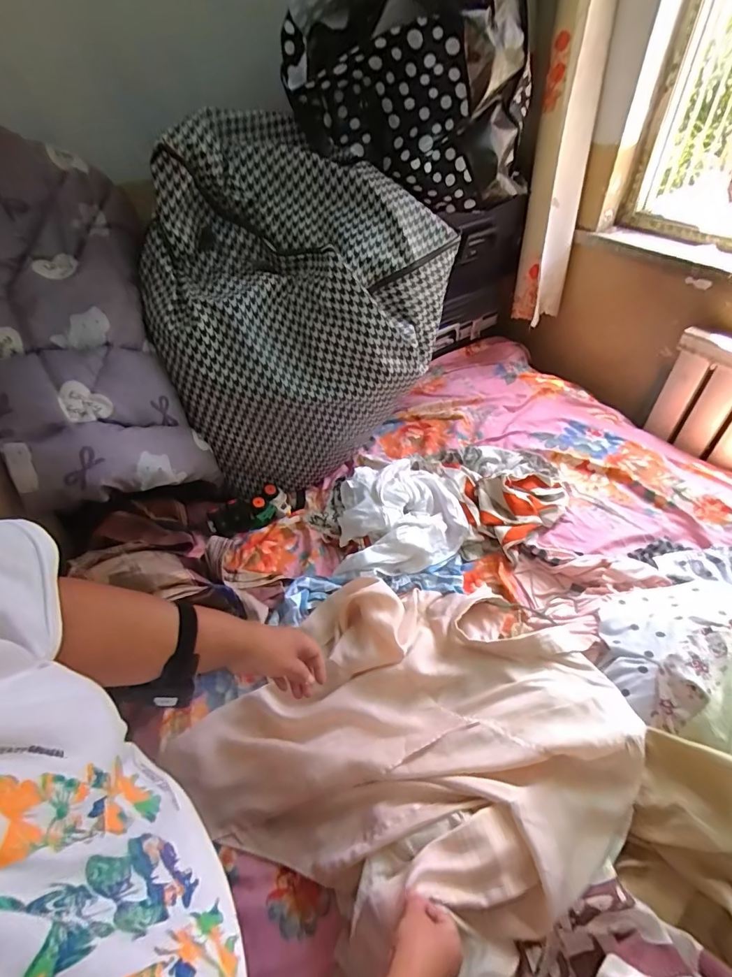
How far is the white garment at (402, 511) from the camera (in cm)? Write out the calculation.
Edge pixels: (338, 520), (467, 520)
Actual size ≈ 30.6 cm
Size in the image = 467 − 338 = 129 px
Focal length ≈ 460 px
Depth = focal length × actual size ÷ size in the image = 460 × 30.6 ÷ 129 = 109.1 cm
